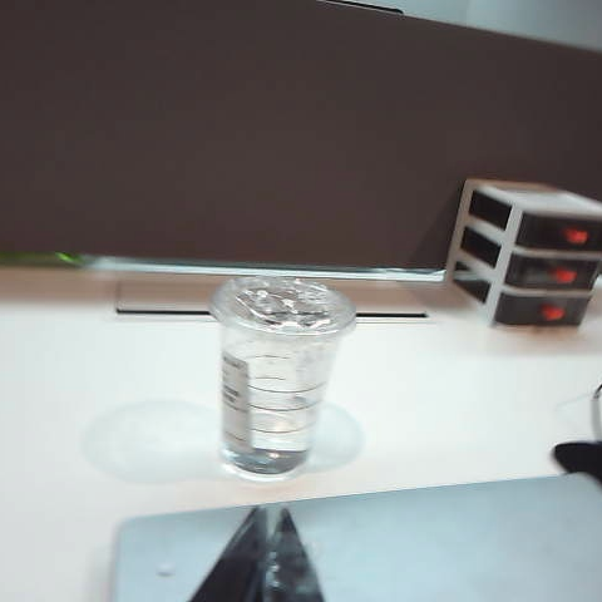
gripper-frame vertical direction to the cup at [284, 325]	down
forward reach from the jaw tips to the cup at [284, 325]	22.8 centimetres
